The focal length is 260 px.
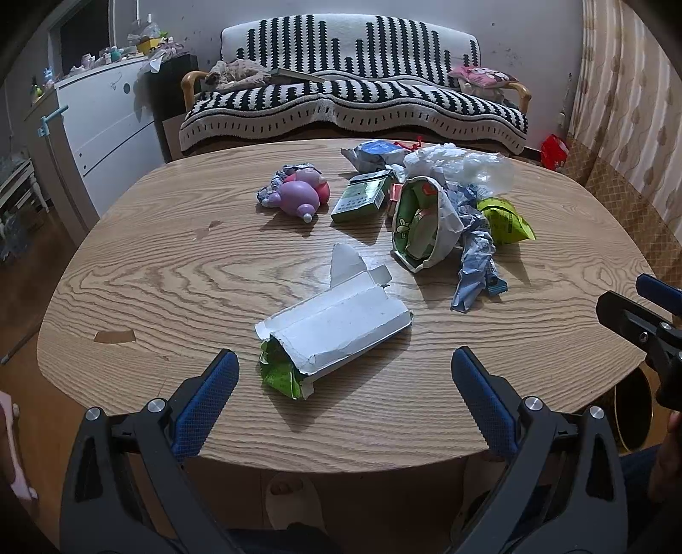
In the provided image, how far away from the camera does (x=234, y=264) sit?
0.827 ft

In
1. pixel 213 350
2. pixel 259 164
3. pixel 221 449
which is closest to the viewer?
pixel 221 449

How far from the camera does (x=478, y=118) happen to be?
0.895 m

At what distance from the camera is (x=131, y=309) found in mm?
209

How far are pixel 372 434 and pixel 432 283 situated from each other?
0.147m

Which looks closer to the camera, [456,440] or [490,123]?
[456,440]

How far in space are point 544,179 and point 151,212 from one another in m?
0.799

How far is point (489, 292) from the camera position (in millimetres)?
224

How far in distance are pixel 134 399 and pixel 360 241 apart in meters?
0.271

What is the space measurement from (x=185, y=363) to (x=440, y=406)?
0.658 ft

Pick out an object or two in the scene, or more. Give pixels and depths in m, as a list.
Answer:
- white-and-green bag (420,222): 0.227 m
- green box (360,197): 0.291 m

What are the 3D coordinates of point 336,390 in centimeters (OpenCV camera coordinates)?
(-0.4, 8.0, 17.2)

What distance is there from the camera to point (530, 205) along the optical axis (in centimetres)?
35.3

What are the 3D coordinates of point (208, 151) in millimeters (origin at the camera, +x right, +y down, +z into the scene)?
(-588, -552, 955)

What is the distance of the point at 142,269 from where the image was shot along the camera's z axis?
24.7 centimetres

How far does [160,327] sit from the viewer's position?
0.652 feet

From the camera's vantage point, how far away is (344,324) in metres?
0.172

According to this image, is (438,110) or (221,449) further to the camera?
(438,110)
